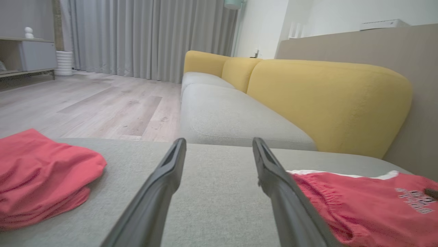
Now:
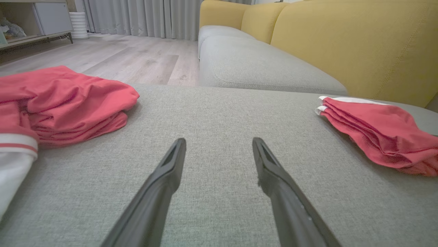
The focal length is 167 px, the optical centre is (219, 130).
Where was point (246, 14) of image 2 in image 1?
[226, 65]
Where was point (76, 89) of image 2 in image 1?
[39, 169]
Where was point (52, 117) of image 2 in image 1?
[7, 200]
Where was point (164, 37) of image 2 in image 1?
[149, 78]
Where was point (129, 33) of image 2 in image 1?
[115, 73]
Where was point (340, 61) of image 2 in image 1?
[306, 115]
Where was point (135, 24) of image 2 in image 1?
[122, 66]
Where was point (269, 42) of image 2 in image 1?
[245, 91]
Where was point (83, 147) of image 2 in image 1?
[37, 230]
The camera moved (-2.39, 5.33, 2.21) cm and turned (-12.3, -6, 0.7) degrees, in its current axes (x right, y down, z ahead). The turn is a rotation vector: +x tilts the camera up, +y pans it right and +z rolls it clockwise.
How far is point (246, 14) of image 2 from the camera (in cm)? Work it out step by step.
Same point in image 1: (226, 65)
Lens distortion: small
Corrected for the turn = (226, 65) rotated by (12.3, 6, -0.7) degrees = (244, 18)
Disparity in y = 18 - 14 = 4 px, too small to triangulate
Estimated depth ≈ 221.8 cm
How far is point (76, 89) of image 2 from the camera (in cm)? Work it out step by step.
Same point in image 1: (39, 169)
Lens distortion: too large to triangulate
Estimated depth ≈ 18.9 cm
